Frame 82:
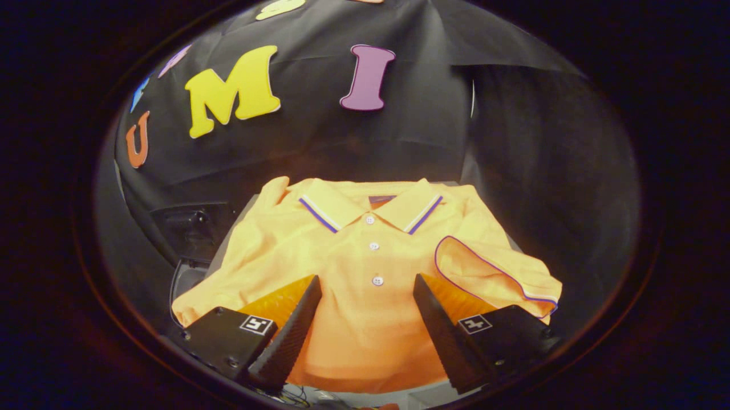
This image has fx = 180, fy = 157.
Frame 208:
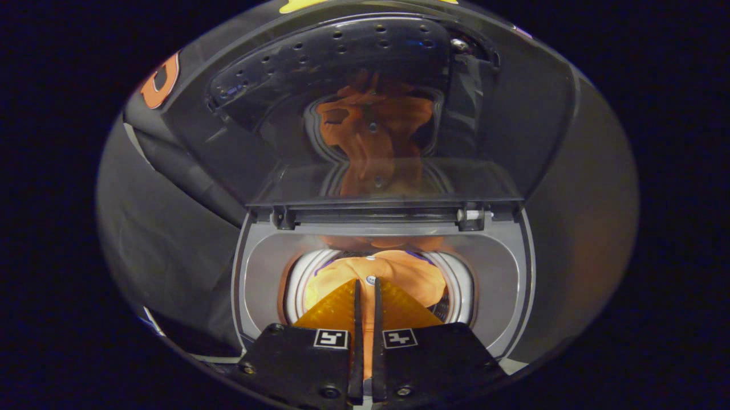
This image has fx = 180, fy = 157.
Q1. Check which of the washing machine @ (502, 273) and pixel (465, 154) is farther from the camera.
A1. the washing machine @ (502, 273)

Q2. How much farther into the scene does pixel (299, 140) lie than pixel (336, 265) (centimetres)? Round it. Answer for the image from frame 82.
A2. around 37 cm

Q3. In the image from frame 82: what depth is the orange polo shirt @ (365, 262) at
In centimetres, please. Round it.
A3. around 15 cm

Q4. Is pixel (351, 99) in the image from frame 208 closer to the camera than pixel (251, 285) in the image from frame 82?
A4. yes

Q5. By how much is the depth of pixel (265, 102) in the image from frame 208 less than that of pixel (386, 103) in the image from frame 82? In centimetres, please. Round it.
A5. 39 cm

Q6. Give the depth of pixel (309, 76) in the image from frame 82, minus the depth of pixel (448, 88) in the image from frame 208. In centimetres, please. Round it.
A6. 29 cm

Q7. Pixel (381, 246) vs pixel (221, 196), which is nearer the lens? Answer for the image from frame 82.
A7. pixel (381, 246)

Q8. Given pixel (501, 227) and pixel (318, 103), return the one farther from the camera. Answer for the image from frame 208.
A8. pixel (501, 227)

